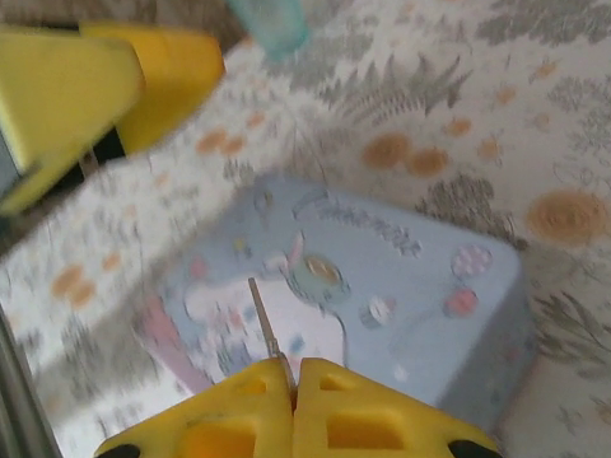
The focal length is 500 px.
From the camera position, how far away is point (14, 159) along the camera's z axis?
123 millimetres

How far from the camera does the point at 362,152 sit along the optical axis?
1.338 ft

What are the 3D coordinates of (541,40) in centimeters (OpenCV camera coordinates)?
(19.1, -15.3, 39.8)

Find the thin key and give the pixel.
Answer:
(264, 321)

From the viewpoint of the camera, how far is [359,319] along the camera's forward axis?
0.709ft

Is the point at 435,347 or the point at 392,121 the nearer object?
the point at 435,347

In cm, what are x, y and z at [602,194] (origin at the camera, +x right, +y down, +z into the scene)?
(17.0, -2.0, 28.9)

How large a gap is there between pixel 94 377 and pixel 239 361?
202 millimetres

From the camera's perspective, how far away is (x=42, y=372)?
0.41 meters

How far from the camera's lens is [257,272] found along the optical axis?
0.860 ft

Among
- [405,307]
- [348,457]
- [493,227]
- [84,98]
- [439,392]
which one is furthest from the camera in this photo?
[493,227]

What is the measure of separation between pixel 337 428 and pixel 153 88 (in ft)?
0.39

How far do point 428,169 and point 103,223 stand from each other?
34.5 centimetres

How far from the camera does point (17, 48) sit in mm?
116

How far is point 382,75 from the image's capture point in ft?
1.53

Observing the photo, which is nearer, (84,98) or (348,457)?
(348,457)

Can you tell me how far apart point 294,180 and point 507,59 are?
22.9 centimetres

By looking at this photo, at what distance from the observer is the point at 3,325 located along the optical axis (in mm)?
482
